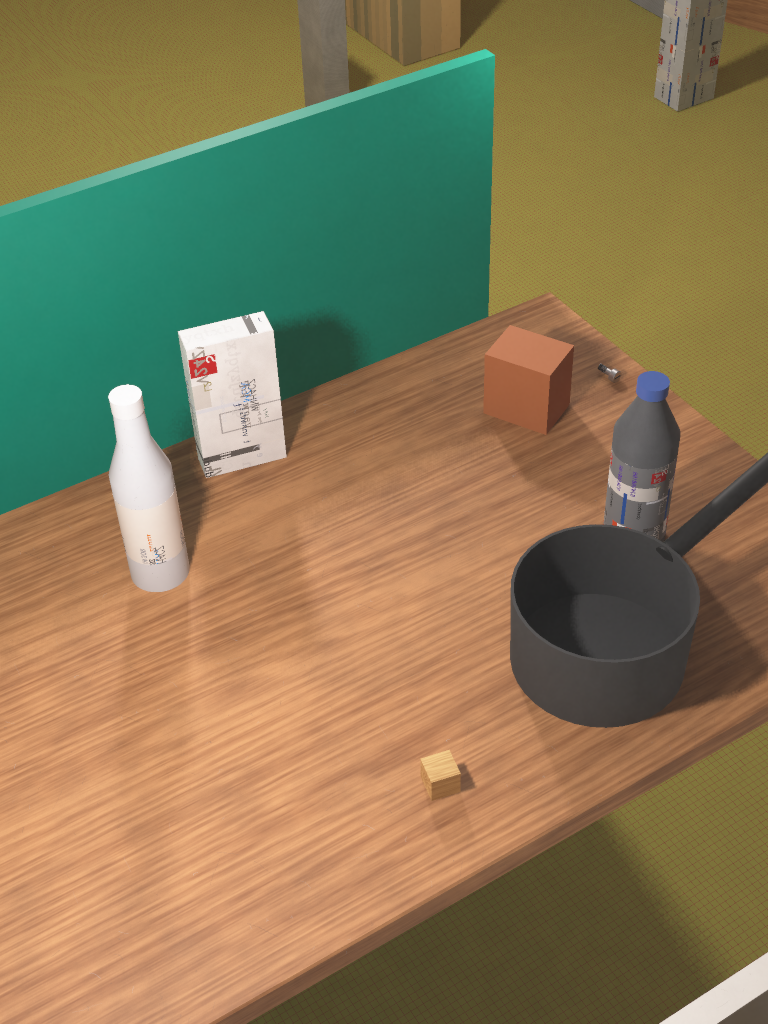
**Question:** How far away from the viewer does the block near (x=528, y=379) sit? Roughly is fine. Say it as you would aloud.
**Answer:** Five feet.

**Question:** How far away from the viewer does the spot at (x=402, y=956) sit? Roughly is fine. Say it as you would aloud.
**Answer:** Seven feet.

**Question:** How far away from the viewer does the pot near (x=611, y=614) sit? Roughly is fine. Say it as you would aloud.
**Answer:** Five feet.

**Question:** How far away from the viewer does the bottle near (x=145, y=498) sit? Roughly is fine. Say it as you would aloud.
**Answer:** Four feet.

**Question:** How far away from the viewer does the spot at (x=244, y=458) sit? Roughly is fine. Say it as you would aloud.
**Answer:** Five feet.

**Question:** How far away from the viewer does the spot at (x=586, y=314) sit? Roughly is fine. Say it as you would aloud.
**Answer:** Ten feet.

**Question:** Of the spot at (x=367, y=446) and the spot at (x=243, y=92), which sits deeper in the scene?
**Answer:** The spot at (x=243, y=92).

